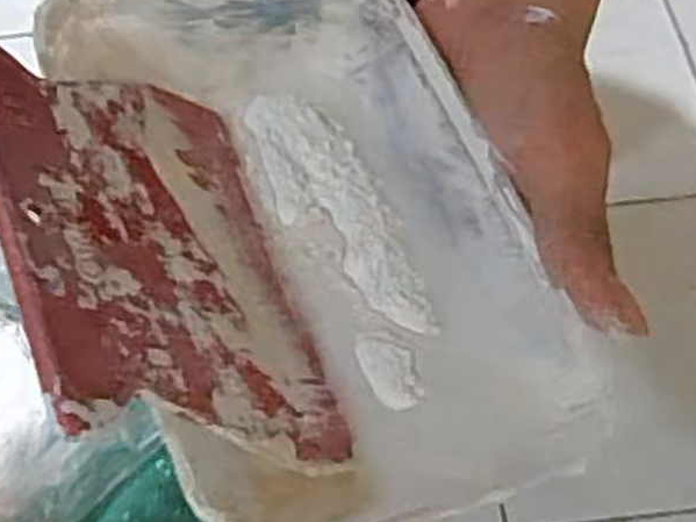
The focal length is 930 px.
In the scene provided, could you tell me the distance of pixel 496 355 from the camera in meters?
0.266

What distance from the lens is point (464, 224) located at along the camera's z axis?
0.913 ft

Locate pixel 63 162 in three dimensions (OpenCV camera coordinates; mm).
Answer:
(-67, -23, 216)

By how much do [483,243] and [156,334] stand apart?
0.109 metres

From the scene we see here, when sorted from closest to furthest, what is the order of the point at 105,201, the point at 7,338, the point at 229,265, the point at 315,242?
1. the point at 105,201
2. the point at 229,265
3. the point at 315,242
4. the point at 7,338

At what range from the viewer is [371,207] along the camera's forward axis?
285 millimetres

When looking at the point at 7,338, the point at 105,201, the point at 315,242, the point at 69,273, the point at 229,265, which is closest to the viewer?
the point at 69,273

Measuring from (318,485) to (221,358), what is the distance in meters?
0.049

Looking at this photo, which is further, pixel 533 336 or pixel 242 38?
pixel 242 38

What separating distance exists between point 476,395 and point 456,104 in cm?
8.7

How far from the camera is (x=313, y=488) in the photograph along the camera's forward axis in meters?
0.246

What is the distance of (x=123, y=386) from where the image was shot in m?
0.189

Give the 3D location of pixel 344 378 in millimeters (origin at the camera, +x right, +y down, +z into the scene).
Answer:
(-1, 33, 263)

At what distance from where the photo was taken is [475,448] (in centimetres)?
26.1

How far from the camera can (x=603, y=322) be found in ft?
0.779

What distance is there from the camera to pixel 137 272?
0.706ft

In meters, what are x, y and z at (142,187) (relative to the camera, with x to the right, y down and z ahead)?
(-0.053, -0.019, 0.236)

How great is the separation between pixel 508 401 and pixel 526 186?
6.0 centimetres

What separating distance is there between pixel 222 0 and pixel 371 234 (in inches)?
3.33

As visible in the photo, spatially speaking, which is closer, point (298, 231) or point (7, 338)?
point (298, 231)

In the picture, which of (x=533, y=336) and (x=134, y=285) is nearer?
(x=134, y=285)

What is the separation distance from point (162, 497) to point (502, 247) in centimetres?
30.8

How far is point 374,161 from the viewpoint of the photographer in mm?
303
